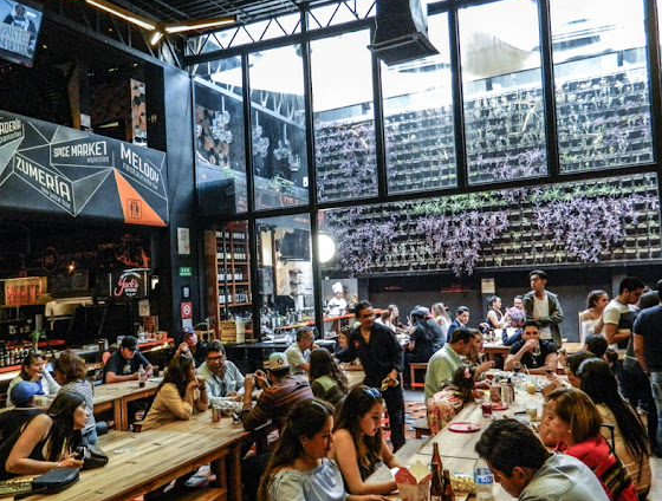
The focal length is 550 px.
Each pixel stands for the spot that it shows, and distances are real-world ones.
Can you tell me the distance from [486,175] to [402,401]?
373cm

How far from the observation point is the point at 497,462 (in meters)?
2.04

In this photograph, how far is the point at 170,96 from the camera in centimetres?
914

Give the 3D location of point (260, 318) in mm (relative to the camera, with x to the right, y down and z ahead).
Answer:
(-1218, 1175, 9381)

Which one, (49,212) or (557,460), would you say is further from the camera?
(49,212)

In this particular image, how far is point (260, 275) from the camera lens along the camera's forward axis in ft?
33.4

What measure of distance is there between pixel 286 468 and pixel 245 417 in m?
1.79

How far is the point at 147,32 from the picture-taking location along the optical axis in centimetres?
875

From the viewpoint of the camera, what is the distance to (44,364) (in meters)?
5.76

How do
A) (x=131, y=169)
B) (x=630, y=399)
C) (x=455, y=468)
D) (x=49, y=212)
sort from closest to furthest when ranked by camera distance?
1. (x=455, y=468)
2. (x=630, y=399)
3. (x=49, y=212)
4. (x=131, y=169)

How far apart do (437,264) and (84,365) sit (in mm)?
10018

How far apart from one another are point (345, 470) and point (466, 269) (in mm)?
10796

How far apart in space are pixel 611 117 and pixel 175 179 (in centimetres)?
659

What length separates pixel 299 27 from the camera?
29.4 feet

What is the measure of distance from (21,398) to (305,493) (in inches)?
95.1

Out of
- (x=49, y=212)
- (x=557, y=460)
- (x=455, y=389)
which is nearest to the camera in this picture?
(x=557, y=460)

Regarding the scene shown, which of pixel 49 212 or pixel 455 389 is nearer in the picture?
pixel 455 389

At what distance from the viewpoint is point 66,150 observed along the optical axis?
7372mm

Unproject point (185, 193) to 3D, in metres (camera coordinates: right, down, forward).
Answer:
(-2.54, -0.99, 9.41)

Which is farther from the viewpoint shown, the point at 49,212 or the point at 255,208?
the point at 255,208

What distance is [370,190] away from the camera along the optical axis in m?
8.45

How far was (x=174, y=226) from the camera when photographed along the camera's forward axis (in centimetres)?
911

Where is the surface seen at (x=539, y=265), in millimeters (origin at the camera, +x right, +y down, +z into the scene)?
(4717, 338, 12544)
